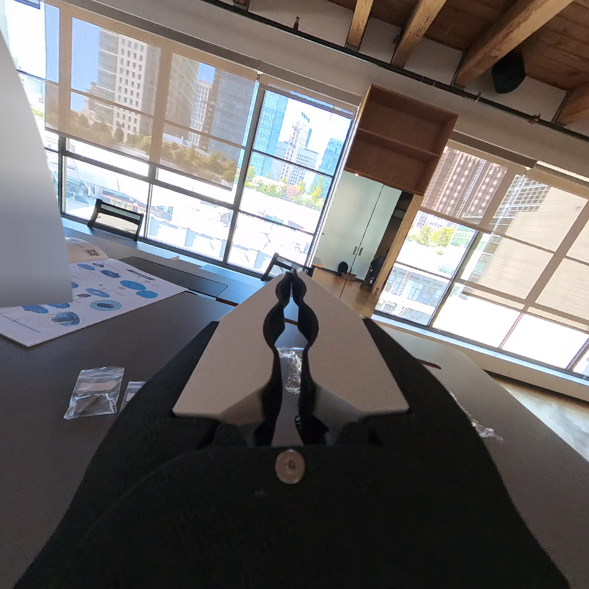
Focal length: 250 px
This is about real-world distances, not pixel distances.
point-to-point distance point (236, 253)–point (251, 358): 380 centimeters.
point (251, 358) depth estimate: 8 centimeters.
point (382, 21) camera depth: 255 centimeters.
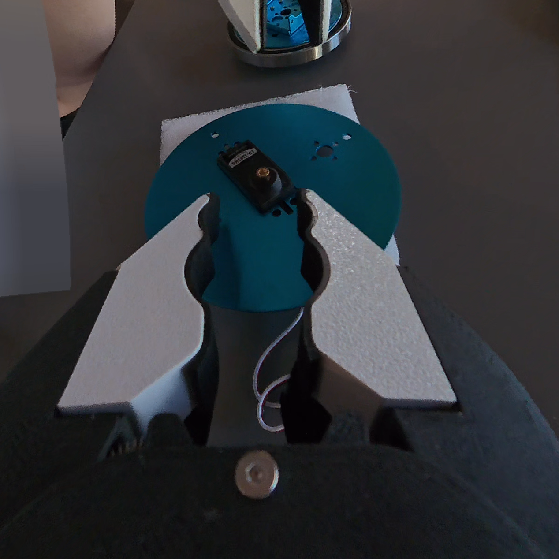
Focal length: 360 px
point-to-point distance point (184, 288)–point (317, 72): 22 centimeters.
point (184, 288) depth estimate: 9 centimeters.
point (132, 535) camera depth: 5 centimeters.
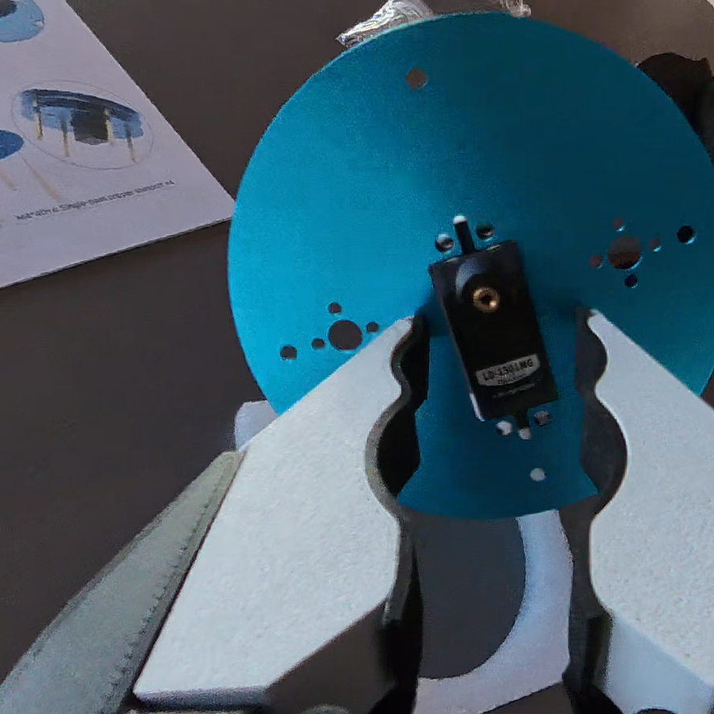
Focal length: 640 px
point-to-point distance point (40, 594)–point (411, 73): 17 centimeters.
point (500, 275) depth estimate: 14 centimeters.
point (25, 579) camera depth: 20 centimeters.
